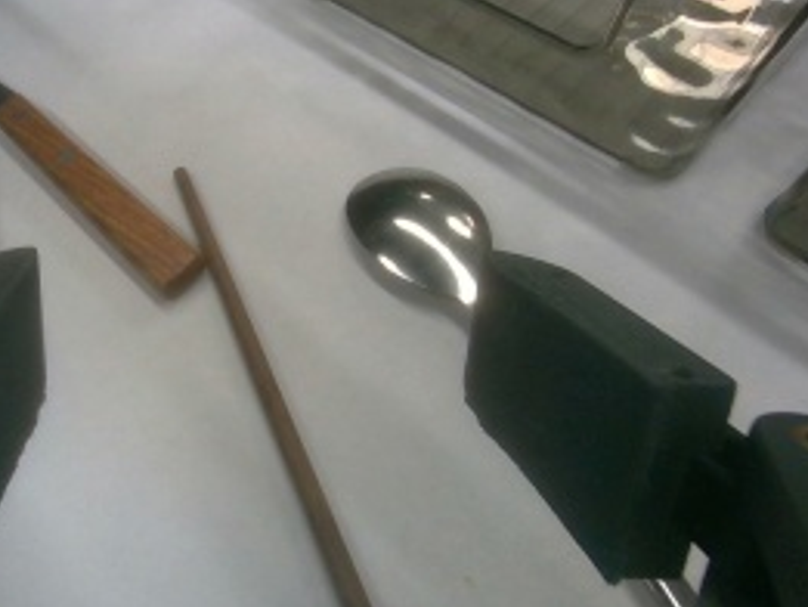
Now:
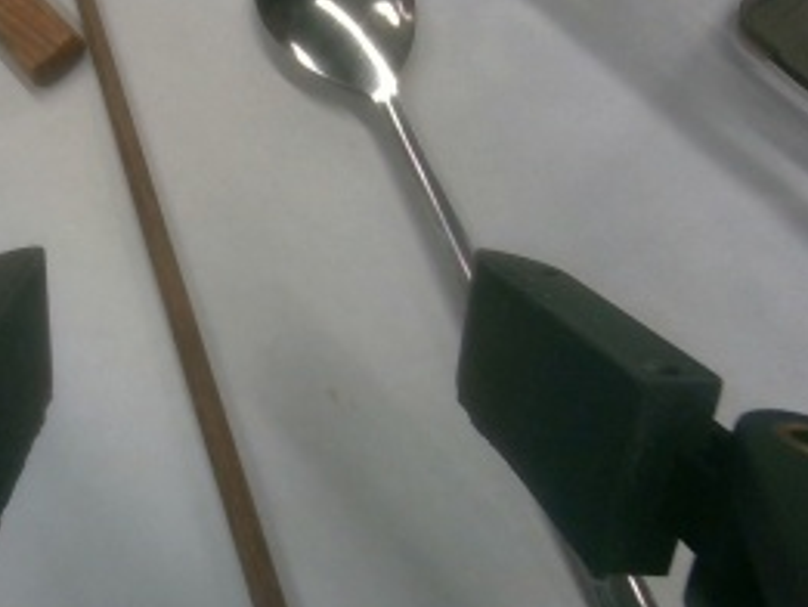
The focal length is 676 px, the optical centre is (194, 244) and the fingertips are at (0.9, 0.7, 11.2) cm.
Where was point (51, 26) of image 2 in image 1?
[178, 248]
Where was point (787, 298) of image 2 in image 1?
out of view
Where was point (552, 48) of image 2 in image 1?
[610, 256]
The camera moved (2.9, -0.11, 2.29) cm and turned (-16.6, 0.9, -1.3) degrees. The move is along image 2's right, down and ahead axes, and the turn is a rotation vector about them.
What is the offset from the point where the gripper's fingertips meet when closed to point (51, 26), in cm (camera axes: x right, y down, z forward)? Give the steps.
Match in image 1: (178, 248)
Lens distortion: small
Corrected for the turn = (178, 248) rotated by (16.6, -0.9, 1.3) degrees = (169, 46)
Shift in x = 169 - 51 = 118 px
Pixels from centre = 169 - 194 = -25 px
Depth = (focal length · move right - pixels from centre · move ahead) / shift = (676 · 2.9 - (-25) · 2.29) / 118 = (1960.4 - (-57.25)) / 118 = 2017.65 / 118 = 17.1 cm
Right of the camera = (x - centre x) · depth / focal length = (51 - 194) · 17.1 / 676 = -3.6 cm
Down from the camera = (y - centre y) · depth / focal length = (26 - 244) · 17.1 / 676 = -5.5 cm
Offset = (right, down, depth) - fingertips = (-3.6, -5.5, 17.1) - (0.9, 0.7, 11.2) = (-4.5, -6.2, 5.9) cm
Would the fingertips close on that exact spot? no
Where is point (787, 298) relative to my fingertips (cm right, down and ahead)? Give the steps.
Match in image 1: out of view, so can't triangulate
Estimated depth ≈ 14.2 cm
Right of the camera ≈ 12.6 cm
Down from the camera ≈ 1.2 cm
Offset = (right, down, depth) - fingertips = (12.6, 1.2, 14.2) - (0.9, 0.7, 11.2) = (11.7, 0.5, 3.0) cm
Would the fingertips close on that exact spot? no
